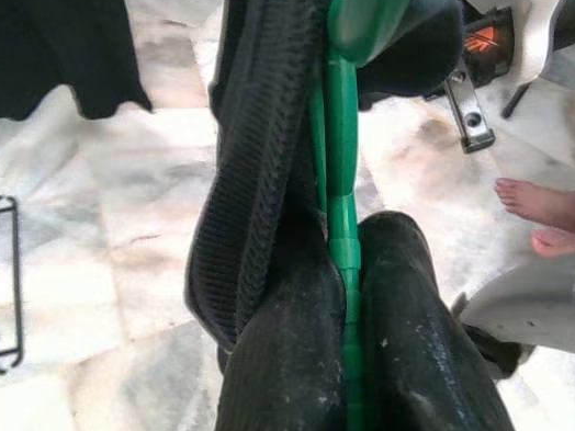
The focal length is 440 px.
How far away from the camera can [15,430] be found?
2.424 feet

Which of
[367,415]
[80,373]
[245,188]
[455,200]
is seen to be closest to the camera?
[367,415]

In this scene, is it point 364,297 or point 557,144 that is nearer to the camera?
point 364,297

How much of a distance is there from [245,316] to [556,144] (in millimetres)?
1222

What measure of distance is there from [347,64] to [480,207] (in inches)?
39.22

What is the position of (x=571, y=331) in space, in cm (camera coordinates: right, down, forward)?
(21.6, 8.9, 32.3)

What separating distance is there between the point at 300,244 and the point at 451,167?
1024 millimetres

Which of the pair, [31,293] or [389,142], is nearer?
[31,293]

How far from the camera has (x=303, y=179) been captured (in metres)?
0.087

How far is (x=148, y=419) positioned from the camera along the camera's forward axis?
0.754 meters

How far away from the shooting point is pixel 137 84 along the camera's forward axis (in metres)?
0.875

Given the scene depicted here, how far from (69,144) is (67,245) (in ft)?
0.801

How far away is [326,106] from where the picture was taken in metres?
0.081

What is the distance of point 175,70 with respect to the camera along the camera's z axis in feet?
3.615

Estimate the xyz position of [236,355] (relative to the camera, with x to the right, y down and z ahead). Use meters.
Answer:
(-0.007, 0.020, 0.062)

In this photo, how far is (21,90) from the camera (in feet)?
2.802

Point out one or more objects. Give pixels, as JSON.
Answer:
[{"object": "black shirt", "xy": [260, 163]}, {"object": "green hanger", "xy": [340, 220]}]

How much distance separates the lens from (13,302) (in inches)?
32.79
